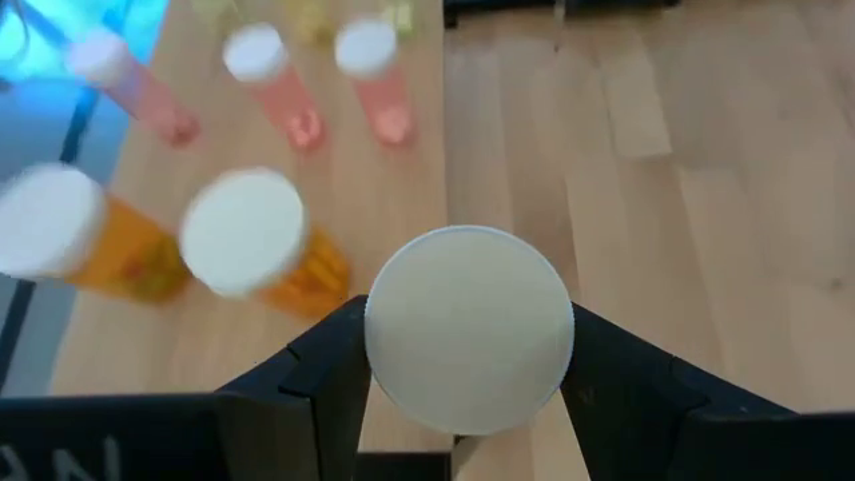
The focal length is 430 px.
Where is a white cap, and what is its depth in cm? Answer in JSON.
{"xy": [51, 198], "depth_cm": 17.5}
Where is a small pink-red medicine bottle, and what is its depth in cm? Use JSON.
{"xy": [102, 62], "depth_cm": 21.1}
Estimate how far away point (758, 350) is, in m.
0.31
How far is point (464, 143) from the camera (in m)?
0.41
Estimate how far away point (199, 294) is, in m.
0.22
